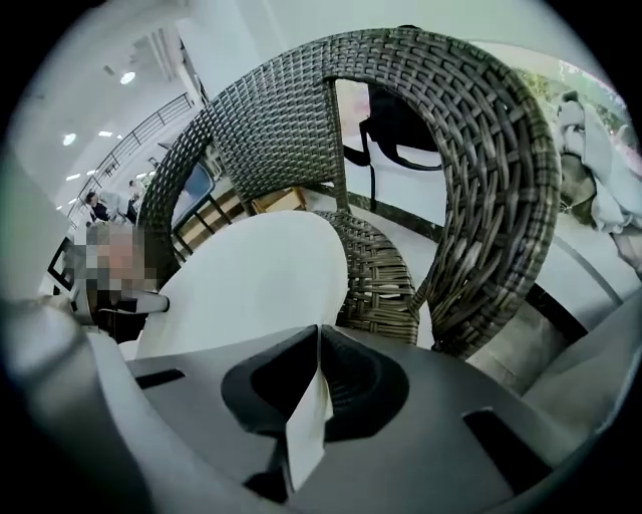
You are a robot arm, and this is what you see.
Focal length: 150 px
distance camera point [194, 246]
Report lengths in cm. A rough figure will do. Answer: 122 centimeters.
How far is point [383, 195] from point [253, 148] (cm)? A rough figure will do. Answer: 60 centimeters.
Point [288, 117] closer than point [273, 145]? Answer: Yes.
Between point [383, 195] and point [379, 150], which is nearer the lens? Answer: Point [379, 150].
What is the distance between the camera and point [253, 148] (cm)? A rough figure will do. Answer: 25 centimeters.
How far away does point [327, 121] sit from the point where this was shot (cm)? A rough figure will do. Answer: 21 centimeters.
